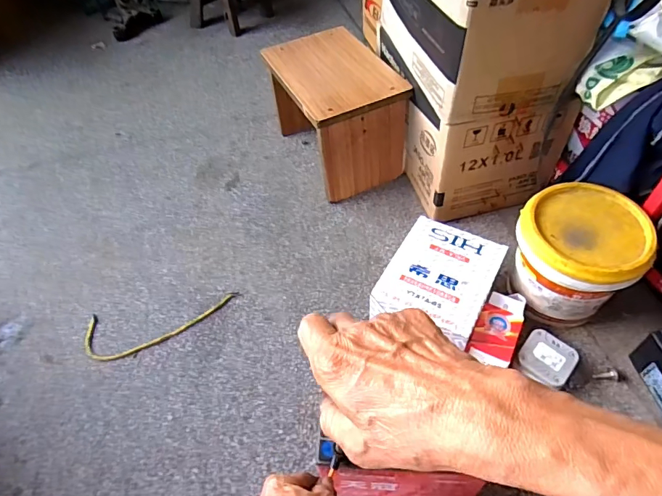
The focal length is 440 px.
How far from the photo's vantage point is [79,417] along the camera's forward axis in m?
0.67

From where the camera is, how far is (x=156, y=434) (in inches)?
25.68

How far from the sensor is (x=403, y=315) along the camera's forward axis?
0.26 metres

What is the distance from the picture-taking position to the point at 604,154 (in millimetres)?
656

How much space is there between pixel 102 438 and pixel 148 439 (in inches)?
2.75

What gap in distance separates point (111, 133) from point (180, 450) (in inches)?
33.48

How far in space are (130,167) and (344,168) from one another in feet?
1.79

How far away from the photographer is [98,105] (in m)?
1.23

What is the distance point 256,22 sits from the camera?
4.792 feet

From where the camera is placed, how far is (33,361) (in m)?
0.74

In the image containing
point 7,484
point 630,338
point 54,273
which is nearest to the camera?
point 7,484

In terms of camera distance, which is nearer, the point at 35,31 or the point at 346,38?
the point at 346,38

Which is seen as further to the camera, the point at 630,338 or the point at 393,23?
the point at 393,23

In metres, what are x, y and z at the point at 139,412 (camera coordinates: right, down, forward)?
(-0.295, 0.254, 0.676)

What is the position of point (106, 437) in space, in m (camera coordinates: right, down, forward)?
(-0.335, 0.283, 0.654)

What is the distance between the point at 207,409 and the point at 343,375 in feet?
1.66

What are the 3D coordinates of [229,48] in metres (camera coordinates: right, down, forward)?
(-0.315, -0.622, 1.361)

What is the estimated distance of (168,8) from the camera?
1556 mm

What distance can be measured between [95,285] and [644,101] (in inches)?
37.28

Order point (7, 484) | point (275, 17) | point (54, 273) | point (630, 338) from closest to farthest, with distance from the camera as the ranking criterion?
1. point (7, 484)
2. point (630, 338)
3. point (54, 273)
4. point (275, 17)

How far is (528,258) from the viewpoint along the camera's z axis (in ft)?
2.11

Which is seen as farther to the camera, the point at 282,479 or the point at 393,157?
the point at 393,157

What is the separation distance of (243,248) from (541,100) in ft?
1.90
